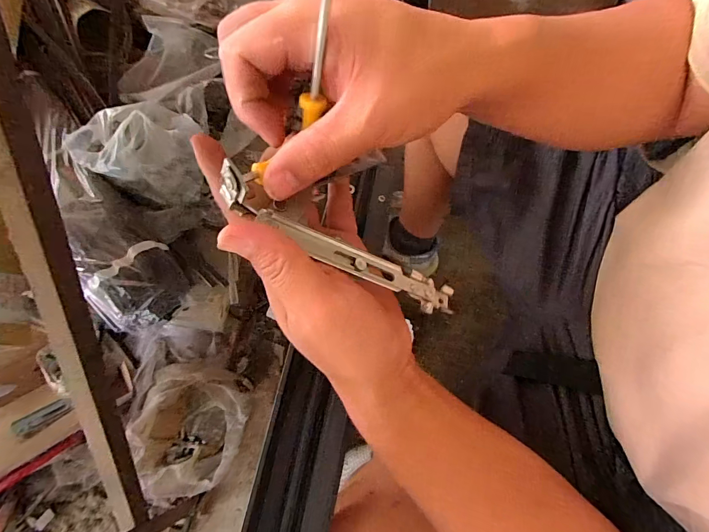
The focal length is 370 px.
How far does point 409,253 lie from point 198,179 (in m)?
0.470

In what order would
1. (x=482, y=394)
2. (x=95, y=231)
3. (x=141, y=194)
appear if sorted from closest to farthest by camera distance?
(x=482, y=394) < (x=95, y=231) < (x=141, y=194)

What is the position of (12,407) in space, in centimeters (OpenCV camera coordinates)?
(-70.0, 28.9, 75.3)

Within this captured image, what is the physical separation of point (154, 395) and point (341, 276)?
2.327 feet

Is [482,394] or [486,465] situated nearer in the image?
[486,465]

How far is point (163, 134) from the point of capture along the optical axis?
0.621 meters

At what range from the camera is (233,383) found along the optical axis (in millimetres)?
796

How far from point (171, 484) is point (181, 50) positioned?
886 mm

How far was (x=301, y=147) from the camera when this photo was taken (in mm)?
191

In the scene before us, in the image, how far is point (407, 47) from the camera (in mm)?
184

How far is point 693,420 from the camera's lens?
24.6 cm

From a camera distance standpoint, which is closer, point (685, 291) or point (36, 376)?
point (685, 291)

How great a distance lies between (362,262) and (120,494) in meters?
0.530

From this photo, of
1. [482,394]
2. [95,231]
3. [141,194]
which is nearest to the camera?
[482,394]

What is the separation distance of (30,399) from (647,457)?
1.035 meters

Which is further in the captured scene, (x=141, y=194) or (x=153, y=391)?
(x=153, y=391)

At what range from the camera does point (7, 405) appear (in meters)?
0.752

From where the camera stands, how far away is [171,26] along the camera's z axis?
0.769 m

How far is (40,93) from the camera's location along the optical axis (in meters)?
0.752

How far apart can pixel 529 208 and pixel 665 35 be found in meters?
0.213

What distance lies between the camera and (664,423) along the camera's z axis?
268mm

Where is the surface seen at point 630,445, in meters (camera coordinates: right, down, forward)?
(0.230, 0.149, 0.306)

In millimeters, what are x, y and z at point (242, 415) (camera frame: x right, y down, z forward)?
(-229, 306, 753)
